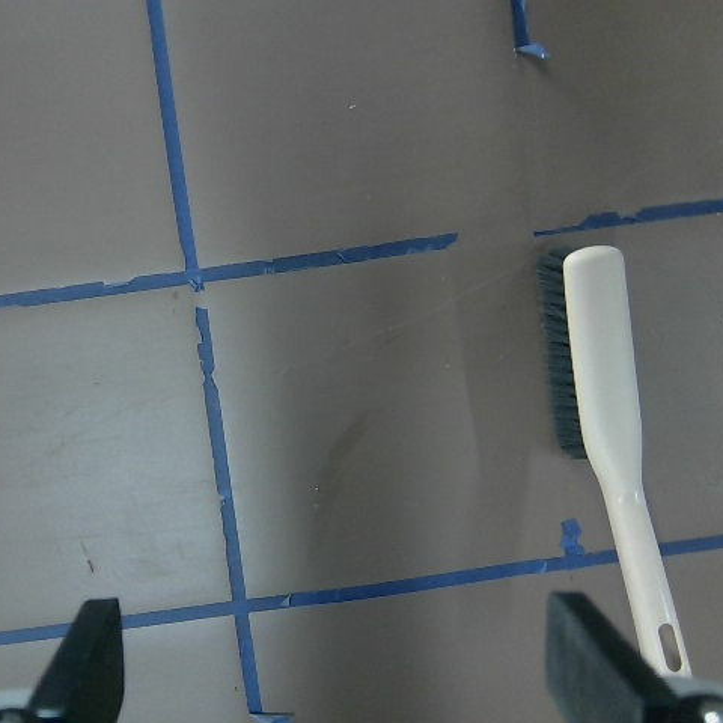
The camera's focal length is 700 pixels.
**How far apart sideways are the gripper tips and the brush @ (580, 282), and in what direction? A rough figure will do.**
Right: 18 centimetres.

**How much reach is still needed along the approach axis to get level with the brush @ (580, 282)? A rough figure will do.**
29 centimetres.

